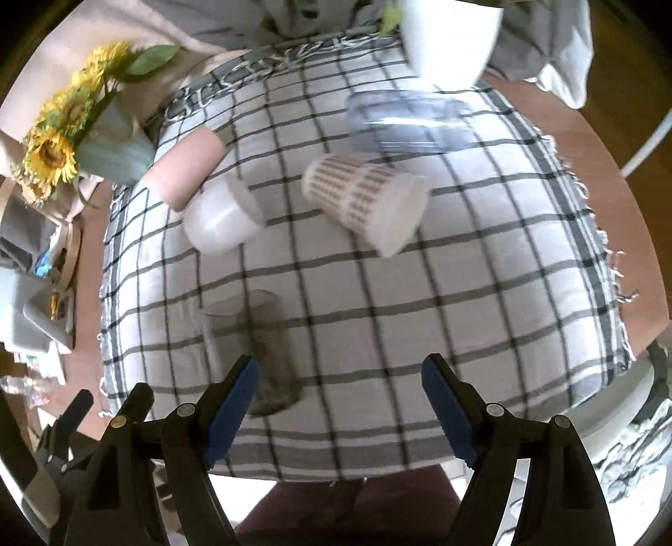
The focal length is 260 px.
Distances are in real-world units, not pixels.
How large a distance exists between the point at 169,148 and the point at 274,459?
0.503 m

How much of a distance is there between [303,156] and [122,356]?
369 millimetres

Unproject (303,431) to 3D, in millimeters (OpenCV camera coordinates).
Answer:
(-32, 129, 207)

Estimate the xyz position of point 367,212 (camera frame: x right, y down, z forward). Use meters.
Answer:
(0.020, -0.054, 0.178)

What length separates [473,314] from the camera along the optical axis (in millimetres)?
203

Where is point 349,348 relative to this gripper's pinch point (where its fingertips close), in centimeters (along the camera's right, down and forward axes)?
(0.7, 1.5, 8.7)

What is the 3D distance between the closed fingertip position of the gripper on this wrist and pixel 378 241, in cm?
9.3

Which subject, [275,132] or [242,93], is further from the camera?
[242,93]

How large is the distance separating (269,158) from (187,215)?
0.414 feet

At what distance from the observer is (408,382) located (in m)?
0.201

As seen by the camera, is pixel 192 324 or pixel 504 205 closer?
pixel 504 205

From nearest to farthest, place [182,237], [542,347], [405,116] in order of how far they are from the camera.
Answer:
1. [542,347]
2. [405,116]
3. [182,237]

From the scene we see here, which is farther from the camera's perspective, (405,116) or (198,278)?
(198,278)

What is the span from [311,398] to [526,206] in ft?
0.947

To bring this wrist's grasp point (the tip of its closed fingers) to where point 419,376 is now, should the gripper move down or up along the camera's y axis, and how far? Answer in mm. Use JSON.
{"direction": "down", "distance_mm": 37}

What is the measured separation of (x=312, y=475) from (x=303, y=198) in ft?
0.907

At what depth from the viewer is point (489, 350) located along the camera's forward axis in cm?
19.3

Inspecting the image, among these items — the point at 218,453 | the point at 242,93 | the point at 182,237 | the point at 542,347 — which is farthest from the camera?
the point at 242,93

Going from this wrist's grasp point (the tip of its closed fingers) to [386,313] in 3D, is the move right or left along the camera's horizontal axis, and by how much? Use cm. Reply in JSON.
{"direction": "right", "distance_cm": 3.8}

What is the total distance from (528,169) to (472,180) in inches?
3.36

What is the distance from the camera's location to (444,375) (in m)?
0.091

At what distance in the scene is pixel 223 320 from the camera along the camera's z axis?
244mm

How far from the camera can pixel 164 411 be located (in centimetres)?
23.6

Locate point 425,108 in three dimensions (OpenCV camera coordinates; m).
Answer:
(0.085, -0.180, 0.202)

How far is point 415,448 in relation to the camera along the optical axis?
0.187 meters

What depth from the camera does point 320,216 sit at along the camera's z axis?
0.248 meters

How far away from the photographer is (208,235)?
21.4 centimetres
